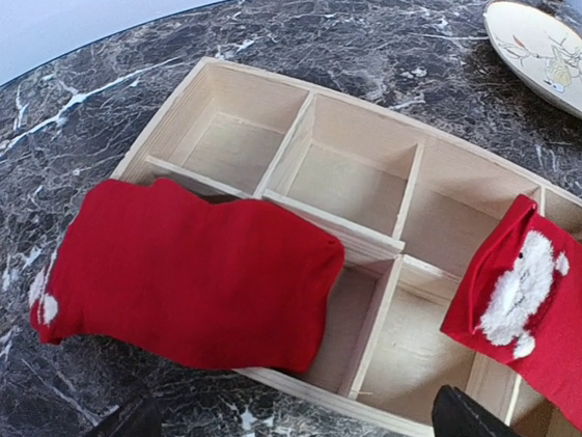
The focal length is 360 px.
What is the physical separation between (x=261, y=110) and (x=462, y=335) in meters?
0.183

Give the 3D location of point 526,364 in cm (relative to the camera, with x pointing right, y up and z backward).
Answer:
(10.9, -6.7, -13.1)

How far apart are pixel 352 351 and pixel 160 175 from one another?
14.8 cm

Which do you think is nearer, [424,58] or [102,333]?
[102,333]

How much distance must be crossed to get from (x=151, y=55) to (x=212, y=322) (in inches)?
10.58

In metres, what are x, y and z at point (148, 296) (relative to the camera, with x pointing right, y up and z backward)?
(-0.058, -0.031, -0.135)

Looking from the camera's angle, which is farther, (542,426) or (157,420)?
(542,426)

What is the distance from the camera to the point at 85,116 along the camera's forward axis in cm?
26.1

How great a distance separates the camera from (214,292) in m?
0.140

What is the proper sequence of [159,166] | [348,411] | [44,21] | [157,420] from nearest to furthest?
[157,420], [348,411], [159,166], [44,21]

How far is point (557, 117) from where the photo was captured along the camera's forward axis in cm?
27.8

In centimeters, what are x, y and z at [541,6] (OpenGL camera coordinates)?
(38.3, 32.7, -38.6)

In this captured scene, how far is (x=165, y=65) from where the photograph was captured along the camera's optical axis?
0.937 ft

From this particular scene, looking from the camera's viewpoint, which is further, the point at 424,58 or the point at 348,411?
the point at 424,58

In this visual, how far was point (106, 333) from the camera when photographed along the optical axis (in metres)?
0.138

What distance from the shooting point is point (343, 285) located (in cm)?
20.4

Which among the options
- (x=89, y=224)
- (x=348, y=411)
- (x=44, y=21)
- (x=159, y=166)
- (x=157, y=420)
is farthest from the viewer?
(x=44, y=21)

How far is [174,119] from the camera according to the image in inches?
8.02

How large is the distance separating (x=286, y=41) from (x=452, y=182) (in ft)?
0.641

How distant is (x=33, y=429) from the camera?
0.158 m

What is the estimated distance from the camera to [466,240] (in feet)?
0.718

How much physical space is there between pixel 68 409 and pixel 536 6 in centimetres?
70.5

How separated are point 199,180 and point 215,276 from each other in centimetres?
6.3
